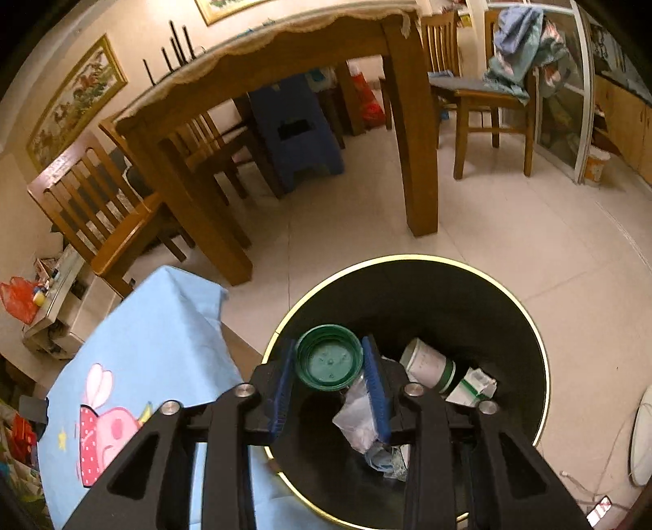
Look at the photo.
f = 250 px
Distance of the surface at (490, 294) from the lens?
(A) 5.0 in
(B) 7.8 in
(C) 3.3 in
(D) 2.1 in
(B) 7.8 in

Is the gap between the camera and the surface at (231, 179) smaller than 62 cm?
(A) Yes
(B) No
(B) No

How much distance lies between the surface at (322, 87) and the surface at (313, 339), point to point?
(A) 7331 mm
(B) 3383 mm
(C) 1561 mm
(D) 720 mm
(C) 1561 mm

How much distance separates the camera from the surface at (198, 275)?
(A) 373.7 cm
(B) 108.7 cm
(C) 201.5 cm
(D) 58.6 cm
(B) 108.7 cm

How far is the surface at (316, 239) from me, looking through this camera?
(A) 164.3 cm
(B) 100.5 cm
(B) 100.5 cm

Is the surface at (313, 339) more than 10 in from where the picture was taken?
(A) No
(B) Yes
(A) No

